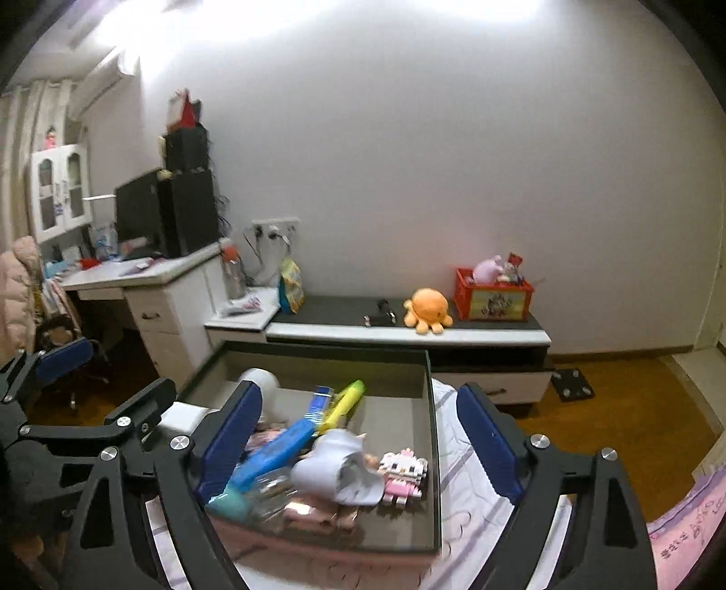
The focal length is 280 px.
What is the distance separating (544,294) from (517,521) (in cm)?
151.9

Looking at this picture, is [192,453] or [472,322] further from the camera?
[472,322]

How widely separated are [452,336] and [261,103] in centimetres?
133.9

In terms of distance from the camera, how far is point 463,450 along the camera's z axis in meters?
0.252

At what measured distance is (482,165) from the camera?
101.7 centimetres

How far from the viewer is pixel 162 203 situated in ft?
2.993

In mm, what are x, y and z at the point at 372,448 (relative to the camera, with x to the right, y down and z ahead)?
(16, 143, 267)

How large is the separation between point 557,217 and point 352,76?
3.785 feet

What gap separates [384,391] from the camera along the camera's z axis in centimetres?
34.0

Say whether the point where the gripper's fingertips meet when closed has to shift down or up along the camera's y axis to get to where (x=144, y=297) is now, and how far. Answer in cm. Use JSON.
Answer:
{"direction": "up", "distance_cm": 9.2}

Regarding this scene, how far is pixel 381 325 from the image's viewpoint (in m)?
1.089

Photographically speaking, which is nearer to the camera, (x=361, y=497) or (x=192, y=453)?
(x=192, y=453)

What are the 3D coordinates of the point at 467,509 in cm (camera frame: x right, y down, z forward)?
(9.9, 17.9, 19.1)

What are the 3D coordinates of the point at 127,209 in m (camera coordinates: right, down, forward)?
(-1.314, -0.583, 1.119)

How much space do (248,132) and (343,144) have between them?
1.557 ft

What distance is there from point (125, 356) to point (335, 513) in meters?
2.242

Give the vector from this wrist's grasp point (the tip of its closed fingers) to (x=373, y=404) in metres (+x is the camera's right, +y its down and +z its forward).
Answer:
(0.018, 0.076, 0.198)

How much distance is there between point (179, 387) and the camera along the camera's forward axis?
3.643 ft

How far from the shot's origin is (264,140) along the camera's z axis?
1.079m

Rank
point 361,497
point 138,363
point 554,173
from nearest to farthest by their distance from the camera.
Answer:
point 361,497 < point 554,173 < point 138,363

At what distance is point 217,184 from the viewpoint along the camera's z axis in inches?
46.93

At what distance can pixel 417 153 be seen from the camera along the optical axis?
1.039 meters

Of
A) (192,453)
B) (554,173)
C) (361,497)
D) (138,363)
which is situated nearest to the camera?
(192,453)

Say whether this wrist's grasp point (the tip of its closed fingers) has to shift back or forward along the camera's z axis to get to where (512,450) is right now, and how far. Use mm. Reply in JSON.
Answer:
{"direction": "back", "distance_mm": 58}

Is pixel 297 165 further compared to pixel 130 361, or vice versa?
pixel 130 361

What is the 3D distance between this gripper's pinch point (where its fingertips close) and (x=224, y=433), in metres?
0.067

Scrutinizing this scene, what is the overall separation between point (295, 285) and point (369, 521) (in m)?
1.129
